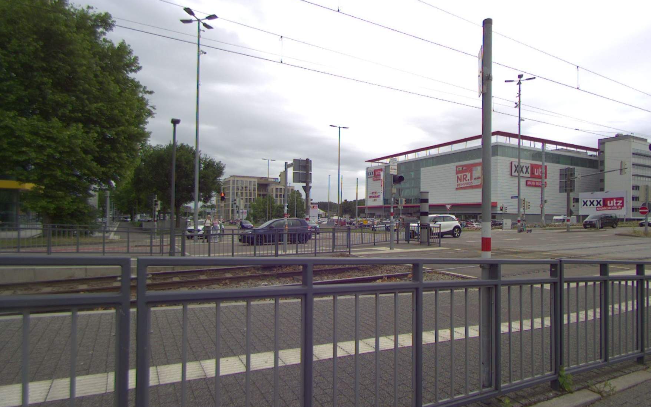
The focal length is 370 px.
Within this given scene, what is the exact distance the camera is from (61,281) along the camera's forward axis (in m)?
8.26

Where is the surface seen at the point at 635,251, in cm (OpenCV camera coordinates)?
(1151, 170, 1323)

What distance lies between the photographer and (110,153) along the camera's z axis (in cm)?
2620

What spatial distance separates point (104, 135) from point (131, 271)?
76.6 feet

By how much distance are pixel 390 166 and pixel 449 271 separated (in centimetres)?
713

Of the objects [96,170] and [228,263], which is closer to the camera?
[228,263]

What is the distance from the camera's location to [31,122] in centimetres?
2352

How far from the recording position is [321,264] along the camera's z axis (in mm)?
10966

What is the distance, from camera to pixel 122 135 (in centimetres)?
2742

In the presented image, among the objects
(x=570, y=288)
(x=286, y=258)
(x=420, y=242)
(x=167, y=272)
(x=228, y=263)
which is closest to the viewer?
(x=570, y=288)

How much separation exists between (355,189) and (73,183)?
5084 cm

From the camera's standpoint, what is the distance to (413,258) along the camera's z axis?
11229 millimetres

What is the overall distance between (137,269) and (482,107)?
9.66m

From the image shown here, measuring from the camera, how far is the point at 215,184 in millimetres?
47139

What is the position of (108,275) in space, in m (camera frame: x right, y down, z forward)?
(-5.14, 1.65, 8.76)

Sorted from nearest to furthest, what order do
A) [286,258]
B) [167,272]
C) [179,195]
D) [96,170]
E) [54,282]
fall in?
[54,282] < [167,272] < [286,258] < [96,170] < [179,195]

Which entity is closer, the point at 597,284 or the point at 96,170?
the point at 597,284

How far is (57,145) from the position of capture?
23.1 m

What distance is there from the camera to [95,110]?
25.6 meters

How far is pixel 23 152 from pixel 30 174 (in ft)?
4.75

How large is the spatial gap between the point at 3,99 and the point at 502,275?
30513 mm

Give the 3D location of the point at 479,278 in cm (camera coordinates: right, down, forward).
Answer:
(347, 162, 808)

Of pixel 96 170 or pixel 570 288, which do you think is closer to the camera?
pixel 570 288
